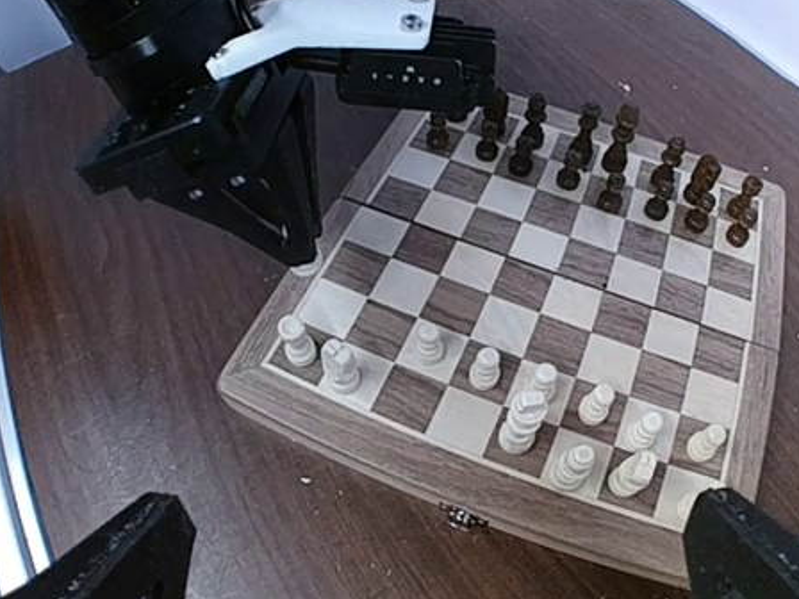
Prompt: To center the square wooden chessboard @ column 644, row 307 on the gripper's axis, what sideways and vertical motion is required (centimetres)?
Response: right 12.2 centimetres, down 9.6 centimetres

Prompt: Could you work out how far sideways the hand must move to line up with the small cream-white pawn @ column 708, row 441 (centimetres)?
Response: right 13.4 centimetres

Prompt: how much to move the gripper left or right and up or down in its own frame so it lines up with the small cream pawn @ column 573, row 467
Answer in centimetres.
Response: right 6.1 centimetres, down 11.3 centimetres

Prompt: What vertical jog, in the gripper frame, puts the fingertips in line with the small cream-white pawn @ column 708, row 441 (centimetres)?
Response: down 11.9 centimetres

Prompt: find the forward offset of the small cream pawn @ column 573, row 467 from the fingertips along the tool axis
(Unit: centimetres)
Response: approx. 11.7 centimetres

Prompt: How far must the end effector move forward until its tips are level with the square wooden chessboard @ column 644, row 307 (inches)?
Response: approx. 8.7 inches

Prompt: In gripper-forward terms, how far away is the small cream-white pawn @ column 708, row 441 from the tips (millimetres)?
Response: approx. 132 millimetres

